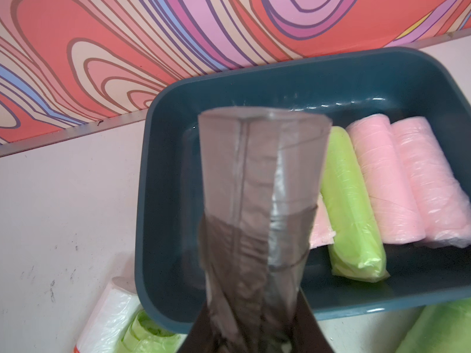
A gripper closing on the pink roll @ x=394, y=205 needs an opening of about 44mm.
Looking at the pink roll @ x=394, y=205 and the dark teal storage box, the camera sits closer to the pink roll.
